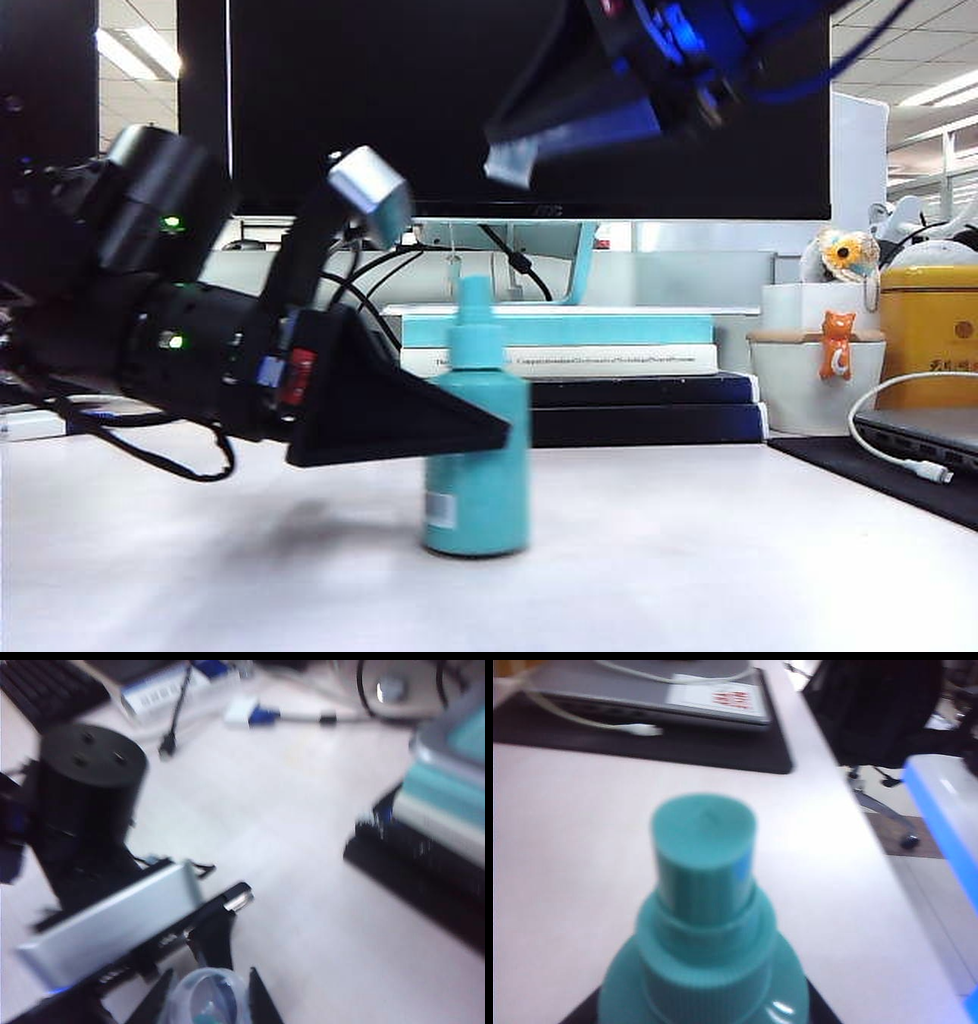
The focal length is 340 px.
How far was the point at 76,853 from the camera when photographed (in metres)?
0.211

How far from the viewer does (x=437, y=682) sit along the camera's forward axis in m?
0.418

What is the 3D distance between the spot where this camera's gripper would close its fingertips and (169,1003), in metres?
0.014

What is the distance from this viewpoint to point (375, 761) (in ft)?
1.379

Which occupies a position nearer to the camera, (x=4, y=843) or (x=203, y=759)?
(x=4, y=843)

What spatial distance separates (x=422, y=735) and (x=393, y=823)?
0.073 metres

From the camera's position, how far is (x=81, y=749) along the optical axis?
0.185 metres

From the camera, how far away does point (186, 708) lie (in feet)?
1.838

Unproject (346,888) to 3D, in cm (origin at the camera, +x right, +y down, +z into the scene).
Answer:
(9.1, 4.3, 31.3)

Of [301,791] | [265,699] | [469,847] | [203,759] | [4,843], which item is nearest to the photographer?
[4,843]

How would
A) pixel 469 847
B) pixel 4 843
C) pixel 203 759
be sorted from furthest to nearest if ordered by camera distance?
pixel 203 759
pixel 469 847
pixel 4 843

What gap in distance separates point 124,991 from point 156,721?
41.1 cm

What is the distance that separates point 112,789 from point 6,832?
0.074 meters

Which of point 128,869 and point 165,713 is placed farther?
point 165,713

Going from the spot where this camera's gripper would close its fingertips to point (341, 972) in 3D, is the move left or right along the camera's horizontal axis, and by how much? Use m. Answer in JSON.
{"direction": "right", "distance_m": 0.082}

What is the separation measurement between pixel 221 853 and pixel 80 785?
0.196m

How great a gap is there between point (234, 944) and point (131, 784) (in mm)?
167

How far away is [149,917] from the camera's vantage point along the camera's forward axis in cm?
14.2

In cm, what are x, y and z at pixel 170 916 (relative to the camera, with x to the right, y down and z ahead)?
(-3.3, 3.2, 14.8)

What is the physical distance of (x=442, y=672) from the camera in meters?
0.410

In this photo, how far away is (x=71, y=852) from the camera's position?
20.9cm

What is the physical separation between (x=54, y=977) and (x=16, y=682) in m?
0.717

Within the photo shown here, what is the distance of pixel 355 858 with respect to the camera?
1.071ft

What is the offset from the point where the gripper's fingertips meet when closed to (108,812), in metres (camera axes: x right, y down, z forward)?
(-0.069, -0.053, 0.100)

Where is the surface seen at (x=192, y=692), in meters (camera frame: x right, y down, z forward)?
(-0.088, -0.239, 0.559)

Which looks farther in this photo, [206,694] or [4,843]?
[206,694]

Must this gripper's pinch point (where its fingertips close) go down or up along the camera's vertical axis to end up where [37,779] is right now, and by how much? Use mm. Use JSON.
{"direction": "up", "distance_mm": 70}
